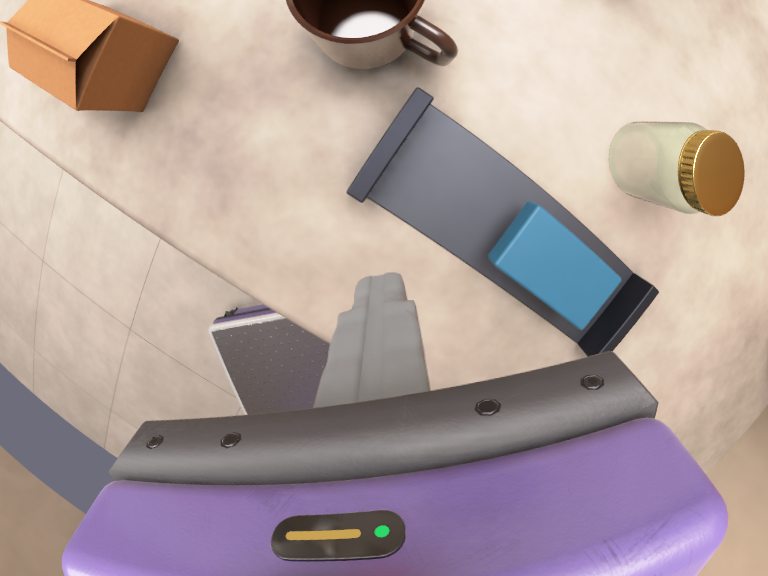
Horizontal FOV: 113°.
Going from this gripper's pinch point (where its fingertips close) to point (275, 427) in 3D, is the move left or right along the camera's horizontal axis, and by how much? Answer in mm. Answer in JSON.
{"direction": "left", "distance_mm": 21}

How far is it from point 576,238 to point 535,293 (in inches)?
2.22

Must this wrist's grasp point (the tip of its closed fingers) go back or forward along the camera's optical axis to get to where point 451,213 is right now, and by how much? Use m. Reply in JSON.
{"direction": "forward", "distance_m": 0.153}

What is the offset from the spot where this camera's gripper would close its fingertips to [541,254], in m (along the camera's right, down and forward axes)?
(0.125, -0.031, 0.104)

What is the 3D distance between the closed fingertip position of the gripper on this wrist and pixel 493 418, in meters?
0.13

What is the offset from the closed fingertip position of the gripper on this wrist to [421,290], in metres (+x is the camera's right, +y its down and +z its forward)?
(0.036, -0.002, 0.182)

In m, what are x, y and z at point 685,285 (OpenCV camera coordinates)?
(0.354, -0.003, 0.361)

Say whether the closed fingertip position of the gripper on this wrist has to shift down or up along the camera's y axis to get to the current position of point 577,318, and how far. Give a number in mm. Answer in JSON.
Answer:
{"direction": "down", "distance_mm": 22}

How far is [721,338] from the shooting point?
0.39 m

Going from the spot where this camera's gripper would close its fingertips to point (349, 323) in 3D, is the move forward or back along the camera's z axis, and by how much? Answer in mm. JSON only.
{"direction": "back", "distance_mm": 49}

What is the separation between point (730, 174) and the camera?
20.2 centimetres

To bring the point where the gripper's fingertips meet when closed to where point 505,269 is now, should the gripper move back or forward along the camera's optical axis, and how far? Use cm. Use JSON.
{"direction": "forward", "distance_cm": 10.9}

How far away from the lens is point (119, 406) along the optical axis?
161.9 cm

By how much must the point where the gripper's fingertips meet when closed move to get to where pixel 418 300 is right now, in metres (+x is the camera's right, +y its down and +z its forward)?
(0.033, 0.007, 0.186)

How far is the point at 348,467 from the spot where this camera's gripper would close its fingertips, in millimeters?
129

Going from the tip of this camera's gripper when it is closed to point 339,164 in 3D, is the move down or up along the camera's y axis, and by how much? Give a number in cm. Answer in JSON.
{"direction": "up", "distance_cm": 11.2}

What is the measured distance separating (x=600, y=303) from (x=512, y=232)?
4.16 inches

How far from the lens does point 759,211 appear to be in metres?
0.32

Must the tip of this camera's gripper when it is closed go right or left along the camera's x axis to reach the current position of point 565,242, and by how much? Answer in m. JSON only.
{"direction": "right", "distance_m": 0.145}

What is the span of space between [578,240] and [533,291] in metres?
0.06
